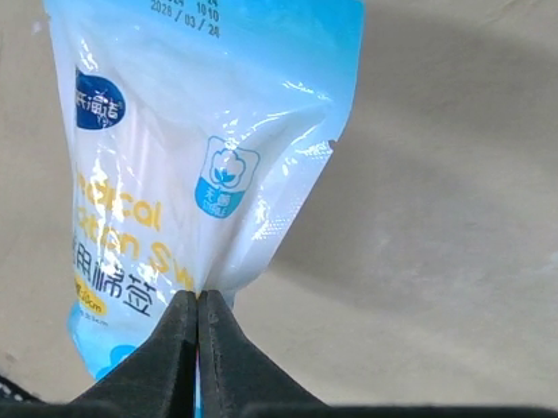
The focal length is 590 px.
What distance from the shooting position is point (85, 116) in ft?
0.483

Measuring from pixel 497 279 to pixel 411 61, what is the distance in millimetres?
97

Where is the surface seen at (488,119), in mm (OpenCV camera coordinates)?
(79, -34, 239)

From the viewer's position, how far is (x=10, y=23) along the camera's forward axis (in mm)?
287

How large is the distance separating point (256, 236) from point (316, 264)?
147 millimetres

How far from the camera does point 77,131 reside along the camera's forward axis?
151 mm

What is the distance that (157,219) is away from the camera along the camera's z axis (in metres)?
0.144

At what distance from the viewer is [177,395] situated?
80 millimetres

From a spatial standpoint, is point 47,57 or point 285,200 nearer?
point 285,200

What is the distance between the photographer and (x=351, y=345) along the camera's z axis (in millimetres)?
283

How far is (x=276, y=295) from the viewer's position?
0.942ft

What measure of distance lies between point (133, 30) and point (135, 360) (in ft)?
0.247

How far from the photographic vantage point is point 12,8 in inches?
11.21

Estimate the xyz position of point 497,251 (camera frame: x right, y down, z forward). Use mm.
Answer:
(88, 18, 252)

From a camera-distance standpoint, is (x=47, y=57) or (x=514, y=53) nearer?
(x=514, y=53)

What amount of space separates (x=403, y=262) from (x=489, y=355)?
0.055 meters

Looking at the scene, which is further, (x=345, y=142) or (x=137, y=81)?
(x=345, y=142)

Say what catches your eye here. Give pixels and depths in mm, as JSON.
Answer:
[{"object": "light-blue cotton swab bag", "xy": [189, 124], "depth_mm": 129}]
